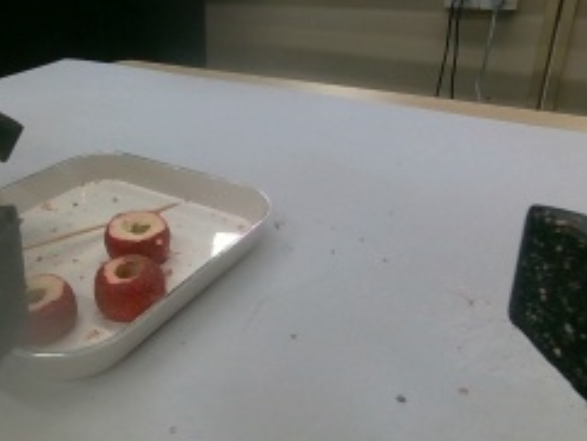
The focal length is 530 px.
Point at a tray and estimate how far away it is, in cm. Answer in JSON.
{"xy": [93, 185], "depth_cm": 33.7}
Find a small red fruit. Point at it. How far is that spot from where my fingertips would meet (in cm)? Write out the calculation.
Where the fingertips would meet: at (261, 231), depth ≈ 11.2 cm
Small red fruit: at (129, 277), depth ≈ 21.9 cm
Ahead = object depth - fingertip depth = 21.9 - 11.2 = 10.7 cm
Right of the fingertips ≈ -4.6 cm
Down from the fingertips ≈ 2.7 cm
Straight-line distance = sqrt(ahead^2 + right^2 + down^2) = sqrt(10.7^2 + (-4.6)^2 + 2.7^2) = 12.0 cm
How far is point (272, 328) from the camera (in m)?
0.211
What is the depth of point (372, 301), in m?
0.221
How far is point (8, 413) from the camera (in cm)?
18.1
